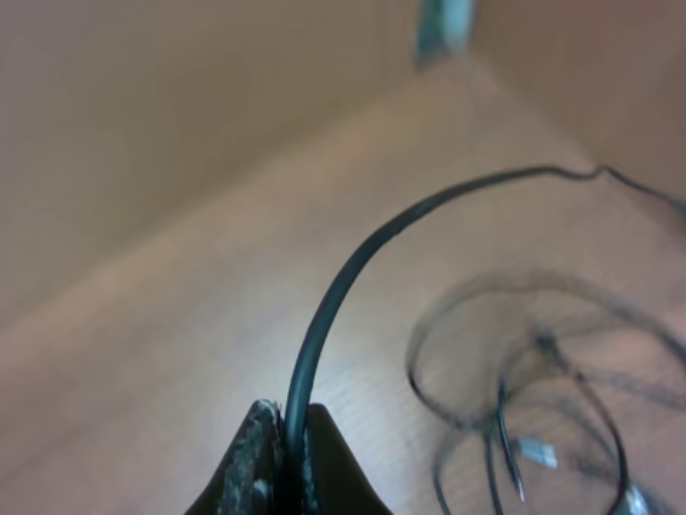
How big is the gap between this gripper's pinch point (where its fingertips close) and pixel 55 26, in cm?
35.3

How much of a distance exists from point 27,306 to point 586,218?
2.064 feet

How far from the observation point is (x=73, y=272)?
51.6 centimetres

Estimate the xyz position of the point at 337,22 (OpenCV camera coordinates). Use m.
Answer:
(-0.006, -0.239, 0.469)

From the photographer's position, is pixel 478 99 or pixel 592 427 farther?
pixel 478 99

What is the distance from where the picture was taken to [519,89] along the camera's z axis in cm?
57.0

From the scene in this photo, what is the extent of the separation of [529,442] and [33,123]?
505 millimetres

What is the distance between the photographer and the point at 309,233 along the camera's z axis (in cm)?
52.0

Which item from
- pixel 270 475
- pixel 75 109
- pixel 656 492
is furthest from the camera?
pixel 656 492

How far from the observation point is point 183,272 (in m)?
0.51

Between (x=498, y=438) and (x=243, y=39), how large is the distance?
0.43 m

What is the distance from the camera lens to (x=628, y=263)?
0.48 m

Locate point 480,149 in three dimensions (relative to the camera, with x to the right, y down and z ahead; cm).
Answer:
(15.5, -12.3, 54.3)

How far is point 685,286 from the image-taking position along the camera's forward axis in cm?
46.8

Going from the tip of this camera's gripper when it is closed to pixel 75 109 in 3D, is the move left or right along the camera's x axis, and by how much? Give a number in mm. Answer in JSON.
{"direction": "left", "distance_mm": 216}

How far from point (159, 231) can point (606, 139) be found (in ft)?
1.64

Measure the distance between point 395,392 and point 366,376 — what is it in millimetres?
31

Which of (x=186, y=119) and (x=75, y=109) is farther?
(x=186, y=119)

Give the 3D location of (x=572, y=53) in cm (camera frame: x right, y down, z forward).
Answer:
(22.8, -20.4, 48.3)

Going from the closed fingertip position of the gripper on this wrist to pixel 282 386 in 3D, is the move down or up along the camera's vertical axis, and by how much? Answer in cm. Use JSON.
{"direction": "down", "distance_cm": 9.5}

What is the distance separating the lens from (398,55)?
56.6 centimetres

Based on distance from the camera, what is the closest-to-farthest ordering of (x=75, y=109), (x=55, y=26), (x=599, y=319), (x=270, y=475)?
(x=270, y=475), (x=55, y=26), (x=75, y=109), (x=599, y=319)

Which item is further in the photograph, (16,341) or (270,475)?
(16,341)

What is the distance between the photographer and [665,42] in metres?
0.40

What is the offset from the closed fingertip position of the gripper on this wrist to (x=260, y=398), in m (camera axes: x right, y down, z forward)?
(-0.073, 0.106, 0.362)

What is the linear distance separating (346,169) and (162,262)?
24.1 cm

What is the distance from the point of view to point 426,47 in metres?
0.60
